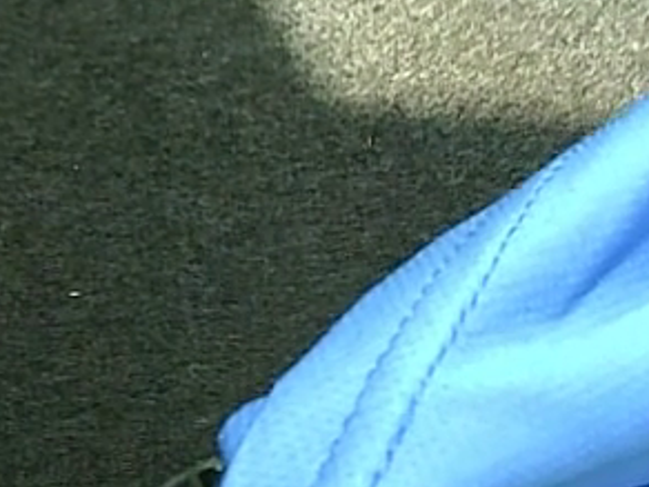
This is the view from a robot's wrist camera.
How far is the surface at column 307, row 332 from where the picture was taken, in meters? 0.193 meters from the camera.
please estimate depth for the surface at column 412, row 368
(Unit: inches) I'd estimate 4.7 inches.
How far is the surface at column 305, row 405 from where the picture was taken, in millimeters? Maybe 120 millimeters.
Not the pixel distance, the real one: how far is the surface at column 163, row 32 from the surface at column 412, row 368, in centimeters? roughly 8.5 centimeters
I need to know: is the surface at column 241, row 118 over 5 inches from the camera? yes
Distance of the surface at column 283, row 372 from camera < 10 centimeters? no
